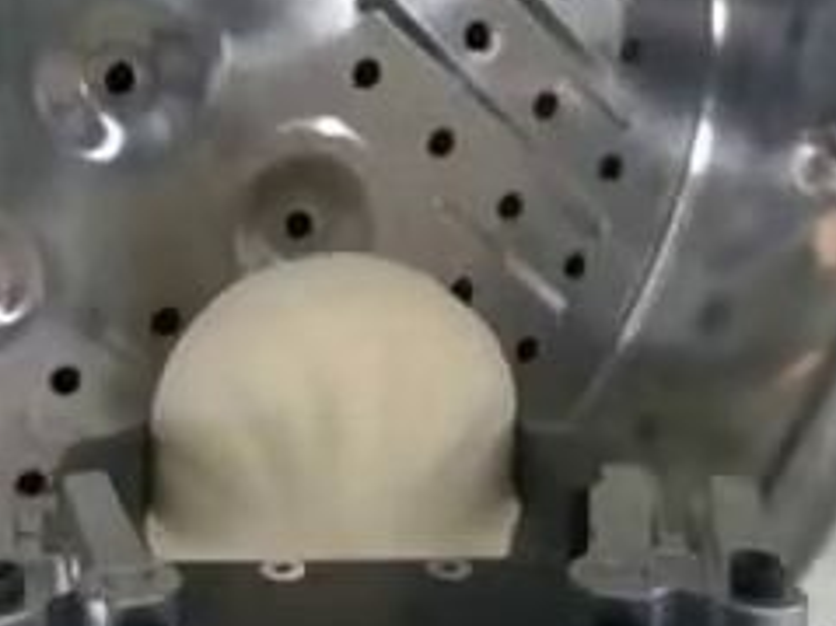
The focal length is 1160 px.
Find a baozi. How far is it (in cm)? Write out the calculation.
Position in the image: (330, 400)
Opposite edges: (152, 414), (516, 405)
Size in the image = sqrt((516 - 152)^2 + (414 - 405)^2) = 364 px
Physical size ≈ 7.1 cm
Depth = focal length * physical size / size in the image = 1160 * 7.1 / 364 = 22.6 cm
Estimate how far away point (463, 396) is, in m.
0.225
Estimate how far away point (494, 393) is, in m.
0.227
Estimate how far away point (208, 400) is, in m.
0.221
